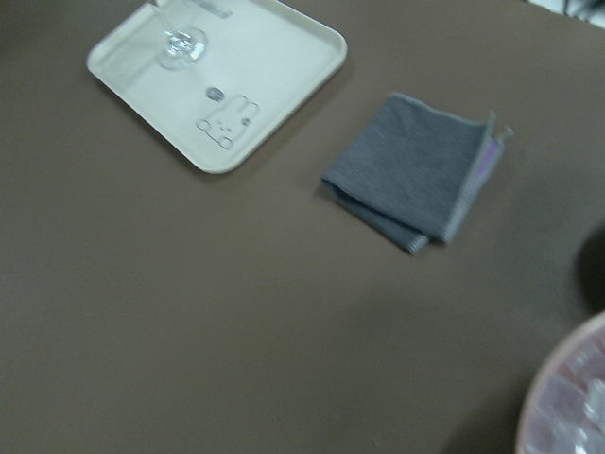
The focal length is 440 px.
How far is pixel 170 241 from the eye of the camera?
451 mm

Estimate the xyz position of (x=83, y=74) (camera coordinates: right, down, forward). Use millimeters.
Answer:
(-319, -219, 633)

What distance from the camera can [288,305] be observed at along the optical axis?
39.2 centimetres

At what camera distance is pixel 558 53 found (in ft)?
1.501

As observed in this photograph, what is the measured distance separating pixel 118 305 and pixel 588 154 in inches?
18.30

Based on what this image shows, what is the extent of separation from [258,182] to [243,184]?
1.7cm

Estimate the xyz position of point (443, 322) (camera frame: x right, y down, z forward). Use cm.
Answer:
(11.4, 7.9, 35.6)

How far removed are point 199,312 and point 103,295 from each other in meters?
0.110

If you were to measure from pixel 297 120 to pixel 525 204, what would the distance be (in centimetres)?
25.0

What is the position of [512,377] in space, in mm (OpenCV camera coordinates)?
(155, 113, 324)

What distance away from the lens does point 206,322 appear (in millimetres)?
399

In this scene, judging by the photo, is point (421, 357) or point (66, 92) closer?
point (421, 357)

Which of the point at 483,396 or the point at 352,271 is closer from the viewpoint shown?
the point at 483,396

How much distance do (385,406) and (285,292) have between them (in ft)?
0.415

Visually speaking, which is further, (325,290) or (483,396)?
(325,290)

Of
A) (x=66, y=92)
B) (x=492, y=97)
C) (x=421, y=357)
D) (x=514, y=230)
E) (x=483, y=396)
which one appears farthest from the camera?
(x=66, y=92)

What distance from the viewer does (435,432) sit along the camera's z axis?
0.319 metres

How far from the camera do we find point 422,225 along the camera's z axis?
14.99 inches

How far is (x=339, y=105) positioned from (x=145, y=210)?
0.246 m

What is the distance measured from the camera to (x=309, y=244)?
0.415 meters

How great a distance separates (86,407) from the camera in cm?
38.4

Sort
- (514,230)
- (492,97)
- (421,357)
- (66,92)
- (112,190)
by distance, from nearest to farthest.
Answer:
(421,357) → (514,230) → (492,97) → (112,190) → (66,92)

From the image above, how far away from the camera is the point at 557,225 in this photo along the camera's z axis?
37.2 centimetres
